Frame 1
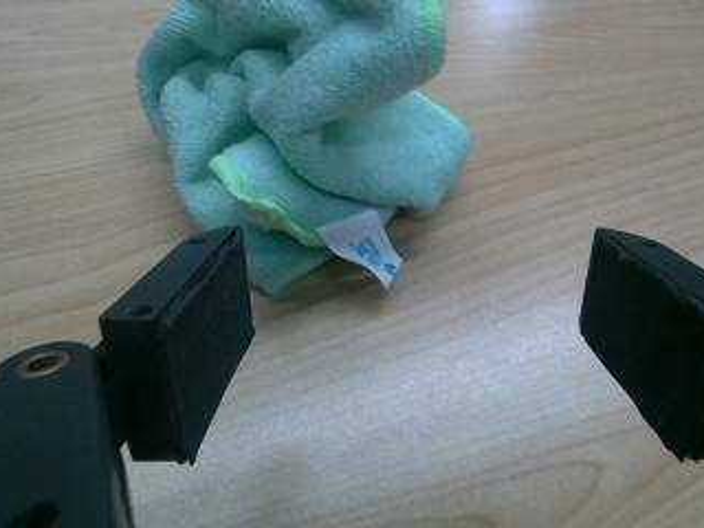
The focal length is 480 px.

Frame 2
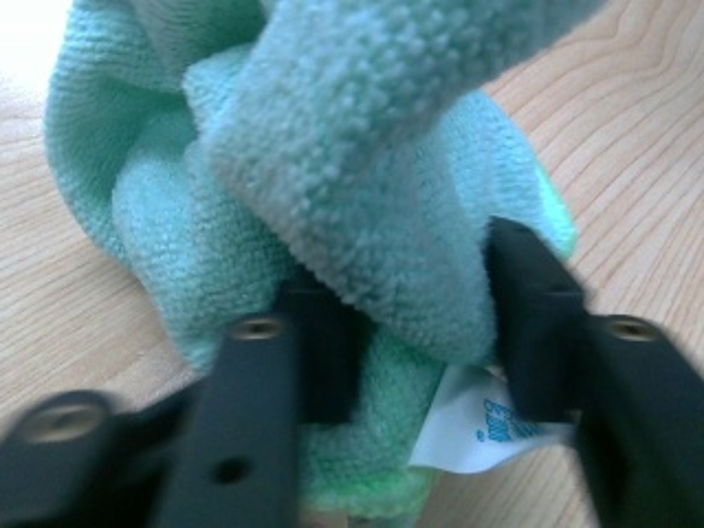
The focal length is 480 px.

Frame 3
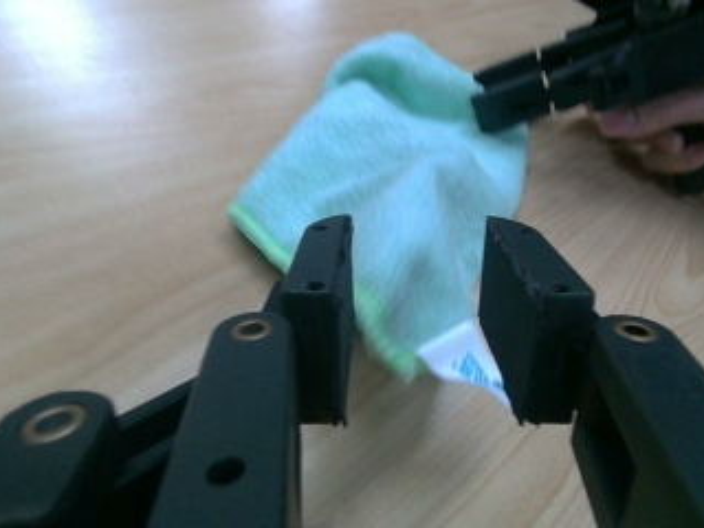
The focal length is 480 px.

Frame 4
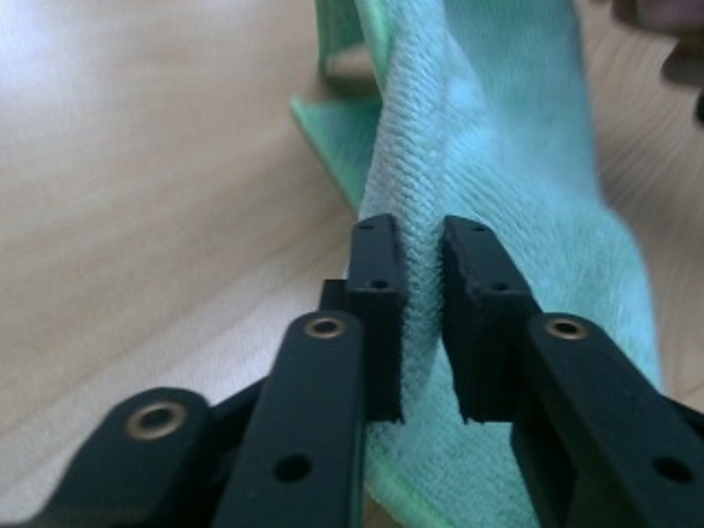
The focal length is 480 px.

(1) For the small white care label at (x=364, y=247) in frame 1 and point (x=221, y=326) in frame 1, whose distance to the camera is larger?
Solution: The small white care label at (x=364, y=247) in frame 1
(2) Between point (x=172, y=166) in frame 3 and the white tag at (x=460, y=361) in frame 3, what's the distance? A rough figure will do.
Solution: 16 cm
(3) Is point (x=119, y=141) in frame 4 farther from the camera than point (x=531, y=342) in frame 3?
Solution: Yes
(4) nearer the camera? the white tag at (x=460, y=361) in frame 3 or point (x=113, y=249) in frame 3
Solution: The white tag at (x=460, y=361) in frame 3
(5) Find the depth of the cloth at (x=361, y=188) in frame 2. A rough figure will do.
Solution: 6 cm
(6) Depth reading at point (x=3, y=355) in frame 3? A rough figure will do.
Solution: 16 cm
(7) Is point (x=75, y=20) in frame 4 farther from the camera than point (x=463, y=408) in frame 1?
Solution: Yes
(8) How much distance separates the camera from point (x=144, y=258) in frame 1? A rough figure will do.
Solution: 18 cm
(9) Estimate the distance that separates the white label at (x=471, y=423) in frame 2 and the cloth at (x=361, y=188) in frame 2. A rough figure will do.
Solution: 5 cm
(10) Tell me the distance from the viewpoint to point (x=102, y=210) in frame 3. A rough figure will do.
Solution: 20 cm
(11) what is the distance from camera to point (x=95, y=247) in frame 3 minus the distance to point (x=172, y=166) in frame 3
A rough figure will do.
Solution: -3 cm
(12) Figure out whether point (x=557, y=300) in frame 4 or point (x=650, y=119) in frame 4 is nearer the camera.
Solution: Point (x=557, y=300) in frame 4
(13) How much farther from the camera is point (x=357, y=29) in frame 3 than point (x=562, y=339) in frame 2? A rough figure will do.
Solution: 27 cm
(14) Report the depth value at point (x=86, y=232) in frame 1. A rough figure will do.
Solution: 19 cm
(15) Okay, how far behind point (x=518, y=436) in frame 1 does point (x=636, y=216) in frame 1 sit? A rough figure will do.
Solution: 6 cm
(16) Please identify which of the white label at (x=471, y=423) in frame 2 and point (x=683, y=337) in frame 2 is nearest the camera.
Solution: The white label at (x=471, y=423) in frame 2
